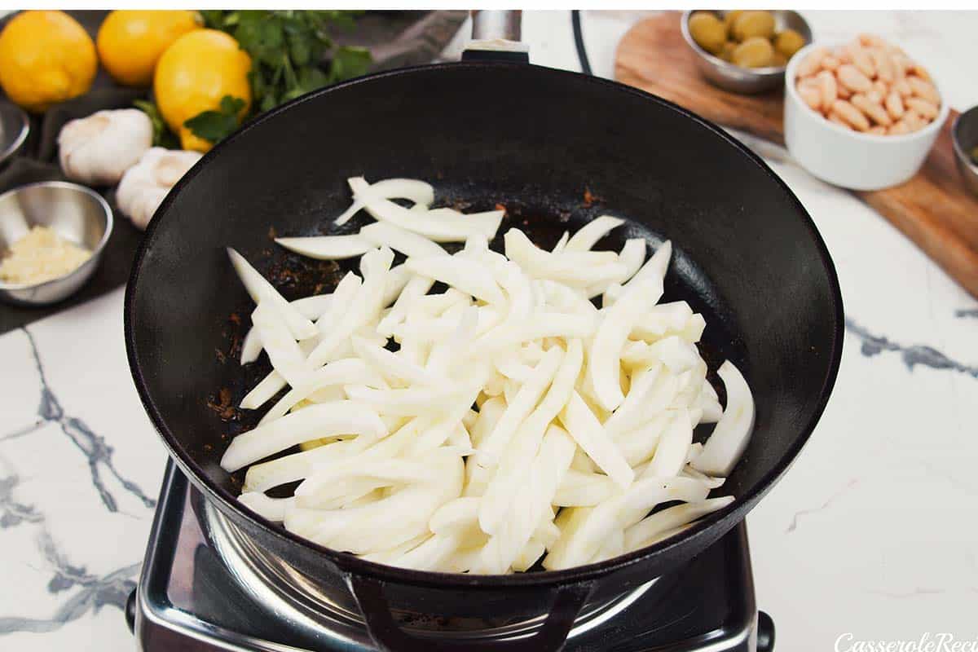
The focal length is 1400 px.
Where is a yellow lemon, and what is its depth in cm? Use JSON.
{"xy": [200, 80], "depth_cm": 84.5}
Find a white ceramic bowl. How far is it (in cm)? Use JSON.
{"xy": [849, 143], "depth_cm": 83.5}
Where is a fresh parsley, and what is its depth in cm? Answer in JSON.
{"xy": [273, 64], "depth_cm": 85.8}
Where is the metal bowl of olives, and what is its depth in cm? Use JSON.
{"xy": [744, 46], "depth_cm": 88.7}
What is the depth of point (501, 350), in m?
0.686
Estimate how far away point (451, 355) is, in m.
0.680
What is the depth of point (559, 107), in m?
0.781
